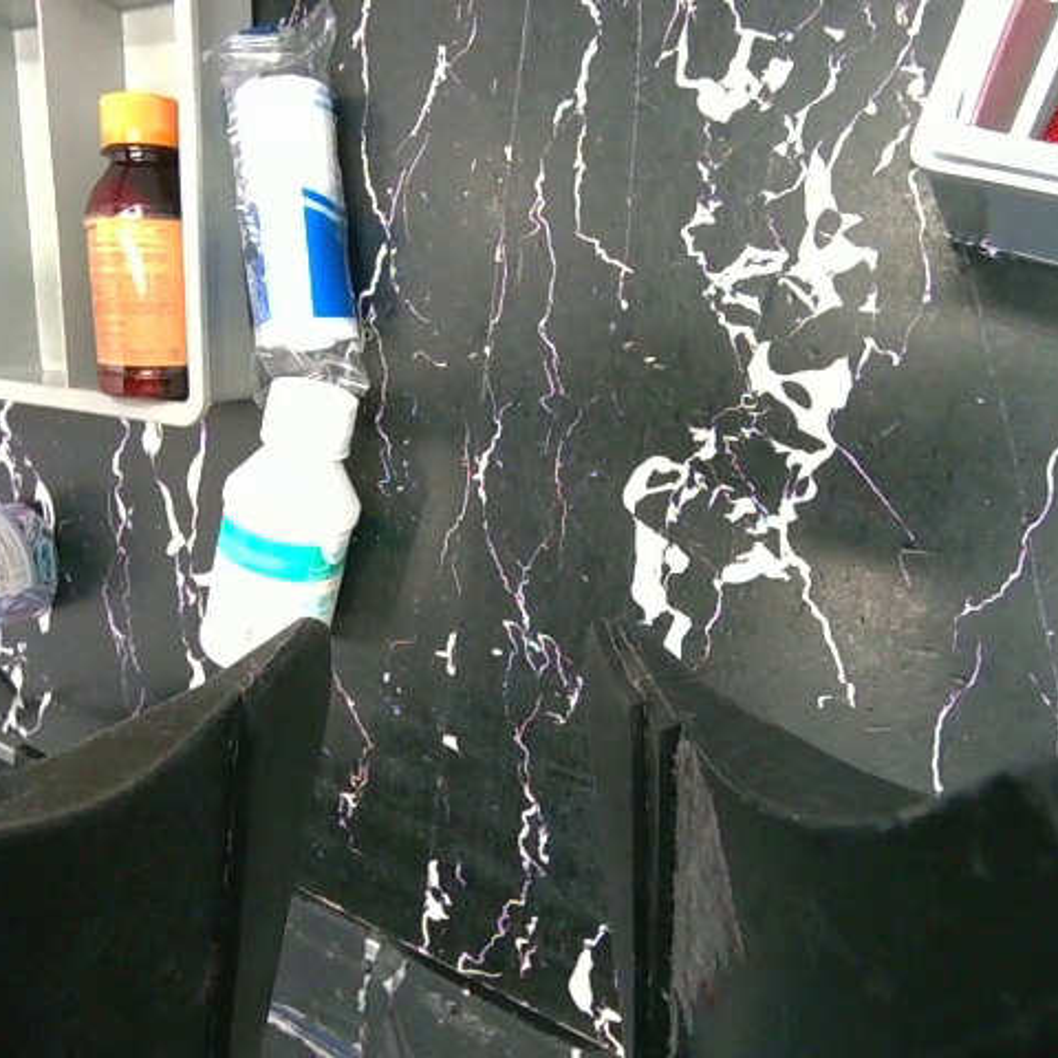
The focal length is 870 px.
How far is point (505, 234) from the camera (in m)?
0.266
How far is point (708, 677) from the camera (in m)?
0.263
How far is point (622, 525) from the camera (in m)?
0.267
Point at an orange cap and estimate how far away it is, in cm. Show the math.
Location: (133, 115)
Endpoints: (100, 120), (177, 120)
Apparent span = 177 - 100 = 77 px
Physical span ≈ 2.6 cm
Depth = focal length × physical span / apparent span = 870 × 2.6 / 77 = 29.4 cm
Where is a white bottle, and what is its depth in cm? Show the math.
Location: (289, 501)
Endpoints: (224, 516), (350, 536)
Apparent span = √((350 - 224)² + (536 - 516)²) = 128 px
Physical span ≈ 4.2 cm
Depth = focal length × physical span / apparent span = 870 × 4.2 / 128 = 28.5 cm
